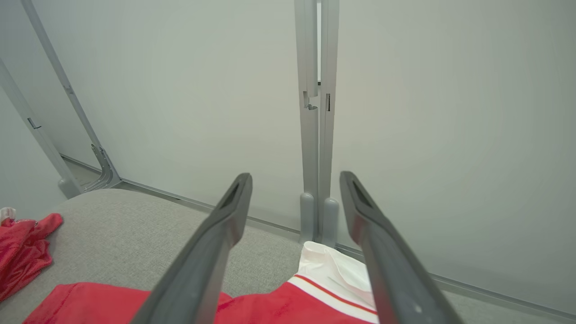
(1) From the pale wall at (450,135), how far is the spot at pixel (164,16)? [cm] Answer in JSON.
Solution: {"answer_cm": 64.7}
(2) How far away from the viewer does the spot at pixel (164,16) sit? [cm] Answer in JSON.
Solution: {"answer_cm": 50.5}
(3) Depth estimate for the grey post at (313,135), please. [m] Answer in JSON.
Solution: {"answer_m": 0.493}
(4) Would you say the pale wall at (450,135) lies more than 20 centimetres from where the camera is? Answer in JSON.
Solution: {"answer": true}
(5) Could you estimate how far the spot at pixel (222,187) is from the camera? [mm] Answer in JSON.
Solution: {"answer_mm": 729}
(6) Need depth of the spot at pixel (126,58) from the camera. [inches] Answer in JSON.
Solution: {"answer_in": 24.8}
